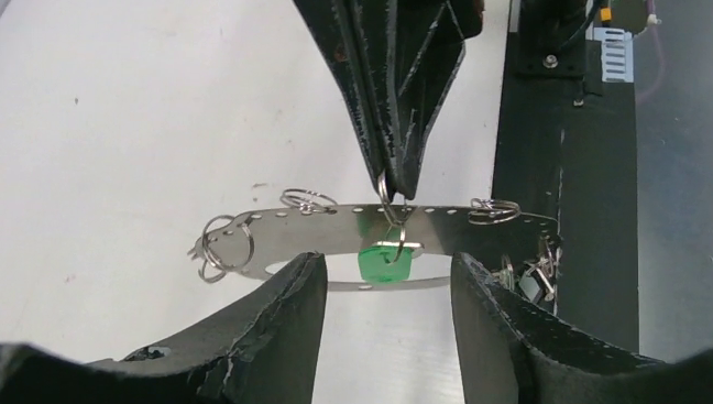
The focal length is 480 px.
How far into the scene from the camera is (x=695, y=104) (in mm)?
434

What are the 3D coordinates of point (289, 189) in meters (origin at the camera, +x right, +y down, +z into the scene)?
(-0.066, -0.012, 0.488)

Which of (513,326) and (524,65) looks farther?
(524,65)

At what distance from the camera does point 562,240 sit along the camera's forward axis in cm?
40.8

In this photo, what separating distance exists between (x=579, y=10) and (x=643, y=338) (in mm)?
330

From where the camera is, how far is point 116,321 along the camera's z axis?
0.472m

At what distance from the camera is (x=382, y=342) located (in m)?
0.409

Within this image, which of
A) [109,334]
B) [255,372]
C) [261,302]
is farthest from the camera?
[109,334]

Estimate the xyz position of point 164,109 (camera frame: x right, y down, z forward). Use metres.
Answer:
(-0.220, -0.106, 0.566)

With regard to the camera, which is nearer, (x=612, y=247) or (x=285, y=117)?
(x=612, y=247)

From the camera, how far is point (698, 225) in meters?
0.390

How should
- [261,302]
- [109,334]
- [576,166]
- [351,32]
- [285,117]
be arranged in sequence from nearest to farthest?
[261,302] < [351,32] < [576,166] < [109,334] < [285,117]

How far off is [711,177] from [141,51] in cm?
64.5

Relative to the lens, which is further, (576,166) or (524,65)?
(524,65)

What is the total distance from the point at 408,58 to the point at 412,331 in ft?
0.926

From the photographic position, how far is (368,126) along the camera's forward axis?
0.559ft

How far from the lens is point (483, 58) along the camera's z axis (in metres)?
0.504

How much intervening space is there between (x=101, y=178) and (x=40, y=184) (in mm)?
78

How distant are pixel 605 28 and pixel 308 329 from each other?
1.674 feet

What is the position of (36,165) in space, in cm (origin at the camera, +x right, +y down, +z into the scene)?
(-36.7, -4.2, 57.3)

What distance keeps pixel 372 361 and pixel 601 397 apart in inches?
14.93

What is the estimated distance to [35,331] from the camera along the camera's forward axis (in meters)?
0.487

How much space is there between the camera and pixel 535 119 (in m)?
0.462
